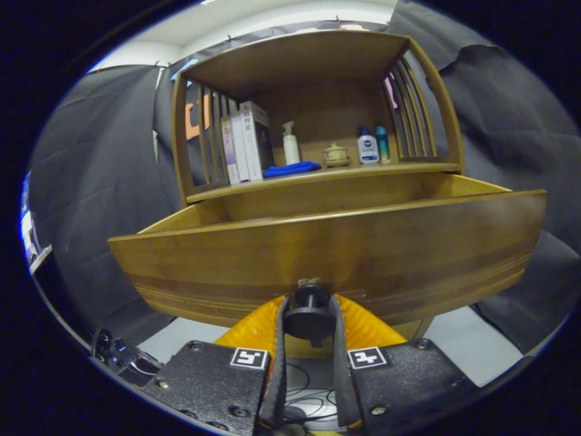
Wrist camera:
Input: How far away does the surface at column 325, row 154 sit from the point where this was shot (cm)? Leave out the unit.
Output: 60.7
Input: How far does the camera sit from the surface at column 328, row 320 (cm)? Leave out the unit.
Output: 10.7
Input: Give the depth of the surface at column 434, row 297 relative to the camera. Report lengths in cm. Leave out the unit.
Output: 13.1
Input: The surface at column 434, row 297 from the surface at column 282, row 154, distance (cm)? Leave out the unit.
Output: 69.2
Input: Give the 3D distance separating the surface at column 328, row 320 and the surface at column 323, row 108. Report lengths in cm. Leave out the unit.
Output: 74.3
